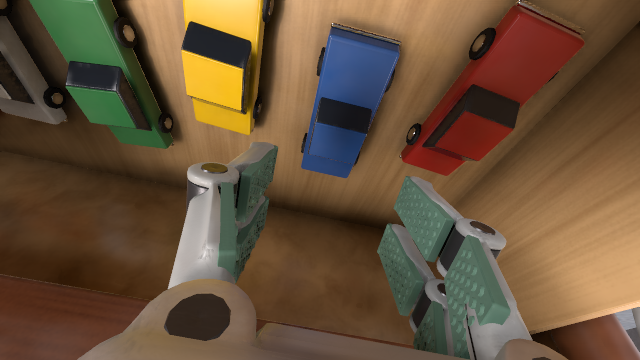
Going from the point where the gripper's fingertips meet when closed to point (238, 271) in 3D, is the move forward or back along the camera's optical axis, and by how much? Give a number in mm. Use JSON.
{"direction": "back", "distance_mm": 24}

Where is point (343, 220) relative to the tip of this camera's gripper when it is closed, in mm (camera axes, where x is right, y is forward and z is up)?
(29, 252, -44)

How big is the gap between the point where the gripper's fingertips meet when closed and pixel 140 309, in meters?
0.130

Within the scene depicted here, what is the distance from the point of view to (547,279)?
19.4cm

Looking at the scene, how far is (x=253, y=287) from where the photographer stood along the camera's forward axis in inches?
11.52

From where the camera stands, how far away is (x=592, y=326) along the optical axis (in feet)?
0.620

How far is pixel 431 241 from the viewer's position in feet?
0.322

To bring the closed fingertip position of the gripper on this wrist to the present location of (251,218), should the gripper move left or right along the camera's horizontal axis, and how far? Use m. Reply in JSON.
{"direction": "left", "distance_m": 0.038}

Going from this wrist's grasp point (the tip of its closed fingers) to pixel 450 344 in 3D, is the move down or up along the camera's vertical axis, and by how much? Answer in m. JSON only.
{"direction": "down", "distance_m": 0.033}

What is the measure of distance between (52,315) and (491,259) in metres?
0.216

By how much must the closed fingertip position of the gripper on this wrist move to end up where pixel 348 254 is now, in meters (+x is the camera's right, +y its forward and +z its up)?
(0.033, 0.217, -0.085)

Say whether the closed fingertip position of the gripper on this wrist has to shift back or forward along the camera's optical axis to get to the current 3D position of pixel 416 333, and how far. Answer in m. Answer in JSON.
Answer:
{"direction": "back", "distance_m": 0.028}

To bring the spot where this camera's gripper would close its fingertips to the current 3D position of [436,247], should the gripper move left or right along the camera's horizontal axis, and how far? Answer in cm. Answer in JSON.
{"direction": "right", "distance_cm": 3.9}

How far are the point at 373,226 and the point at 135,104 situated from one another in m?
0.325

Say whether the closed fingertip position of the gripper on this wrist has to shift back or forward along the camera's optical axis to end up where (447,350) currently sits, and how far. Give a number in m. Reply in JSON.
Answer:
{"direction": "back", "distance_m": 0.052}

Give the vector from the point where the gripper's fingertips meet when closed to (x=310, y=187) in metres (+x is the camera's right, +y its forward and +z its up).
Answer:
(-0.019, 0.205, 0.008)

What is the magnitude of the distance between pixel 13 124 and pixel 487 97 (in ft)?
1.688

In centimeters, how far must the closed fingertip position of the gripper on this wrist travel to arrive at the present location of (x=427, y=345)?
6.5

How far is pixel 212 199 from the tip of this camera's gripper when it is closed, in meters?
0.071

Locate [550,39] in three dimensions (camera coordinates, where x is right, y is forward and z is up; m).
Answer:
(0.151, 0.164, 0.092)
